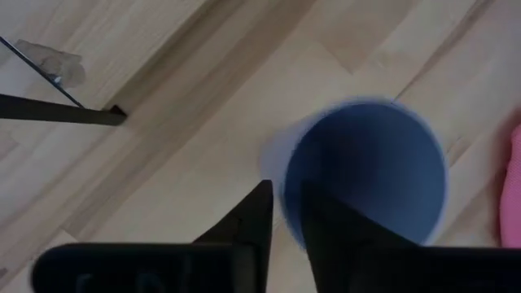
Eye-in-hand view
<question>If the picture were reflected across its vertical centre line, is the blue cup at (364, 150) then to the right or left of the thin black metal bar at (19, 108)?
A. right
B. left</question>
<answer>B</answer>
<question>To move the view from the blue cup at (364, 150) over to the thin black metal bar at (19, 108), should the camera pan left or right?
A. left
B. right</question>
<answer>A</answer>
